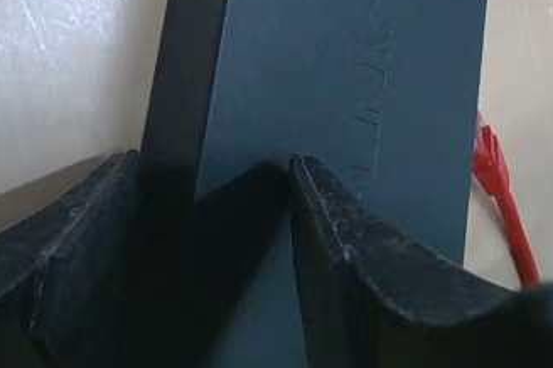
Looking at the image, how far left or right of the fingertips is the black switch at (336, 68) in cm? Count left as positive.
-2.9
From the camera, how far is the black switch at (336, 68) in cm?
15.8
